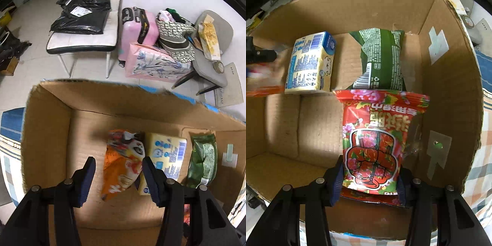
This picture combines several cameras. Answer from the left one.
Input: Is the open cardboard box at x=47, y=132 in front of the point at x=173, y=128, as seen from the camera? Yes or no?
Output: Yes.
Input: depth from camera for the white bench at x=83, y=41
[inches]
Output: 19 in.
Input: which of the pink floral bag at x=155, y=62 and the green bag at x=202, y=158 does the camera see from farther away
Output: The pink floral bag.
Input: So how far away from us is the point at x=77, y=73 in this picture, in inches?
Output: 34 in.
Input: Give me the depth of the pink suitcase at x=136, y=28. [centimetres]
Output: 50 cm.
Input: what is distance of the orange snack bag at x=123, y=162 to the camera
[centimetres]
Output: 13 cm.
